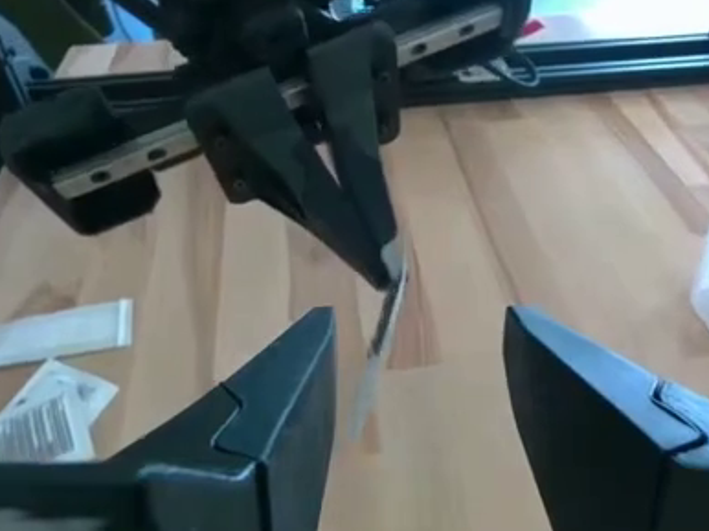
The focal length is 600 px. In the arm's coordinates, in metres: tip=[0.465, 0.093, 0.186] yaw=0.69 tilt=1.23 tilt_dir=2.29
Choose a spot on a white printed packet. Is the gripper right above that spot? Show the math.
White printed packet: pixel (39, 432)
Spot straight below the gripper: below the picture
Error right in the picture ≈ -0.197 m
Error up in the picture ≈ 0.095 m
Picture right, in the arm's axes = (cos(yaw), sin(yaw)) = (cos(0.69), sin(0.69)) = (0.771, 0.637)
Picture up, in the arm's axes = (-sin(yaw), cos(yaw)) = (-0.637, 0.771)
Move = error right × picture right + error up × picture up = -0.197 × (0.771, 0.637) + 0.095 × (-0.637, 0.771) = (-0.212, -0.052) m
New position = tip + move = (0.465, 0.093) + (-0.212, -0.052) = (0.253, 0.041) m
Length of the move = √((-0.212)² + (-0.052)²) = 0.218 m
Lined up (within 0.02 m)? 0.218 ≥ 0.02, so no
